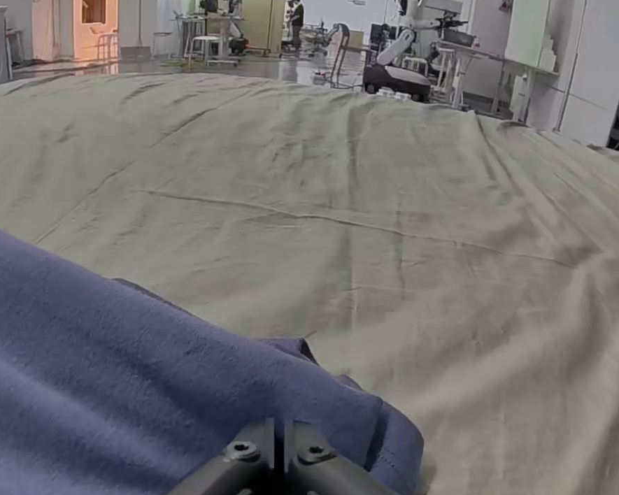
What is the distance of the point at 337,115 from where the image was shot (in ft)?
2.06

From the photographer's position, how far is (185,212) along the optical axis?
10.82 inches

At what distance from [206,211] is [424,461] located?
0.715ft

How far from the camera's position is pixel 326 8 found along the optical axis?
21.083ft

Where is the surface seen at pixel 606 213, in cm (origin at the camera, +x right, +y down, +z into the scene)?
(38.3, -4.5, 42.0)

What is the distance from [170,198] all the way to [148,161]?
91 mm

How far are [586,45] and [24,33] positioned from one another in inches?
324.07

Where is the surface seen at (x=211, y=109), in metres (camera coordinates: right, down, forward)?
(-0.150, -0.216, 0.583)

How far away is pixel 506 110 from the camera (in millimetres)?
4560

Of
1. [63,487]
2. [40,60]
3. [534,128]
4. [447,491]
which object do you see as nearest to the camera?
[63,487]

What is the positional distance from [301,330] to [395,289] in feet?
0.23

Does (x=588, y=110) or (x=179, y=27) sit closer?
(x=588, y=110)

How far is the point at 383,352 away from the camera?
0.598 feet

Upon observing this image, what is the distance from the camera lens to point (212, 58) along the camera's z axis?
5.36 meters

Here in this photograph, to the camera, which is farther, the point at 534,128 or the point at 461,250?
the point at 534,128

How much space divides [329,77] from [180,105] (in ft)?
16.32

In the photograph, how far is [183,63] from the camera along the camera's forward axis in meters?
5.39

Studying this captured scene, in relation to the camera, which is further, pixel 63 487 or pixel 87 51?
pixel 87 51

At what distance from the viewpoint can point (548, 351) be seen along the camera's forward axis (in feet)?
0.64

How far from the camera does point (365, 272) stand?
239 mm

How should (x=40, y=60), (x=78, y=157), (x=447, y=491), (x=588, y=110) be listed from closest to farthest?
(x=447, y=491) → (x=78, y=157) → (x=588, y=110) → (x=40, y=60)

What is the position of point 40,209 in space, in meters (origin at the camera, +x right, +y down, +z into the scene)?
(-0.202, -0.030, 0.254)

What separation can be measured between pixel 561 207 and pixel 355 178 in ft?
0.84
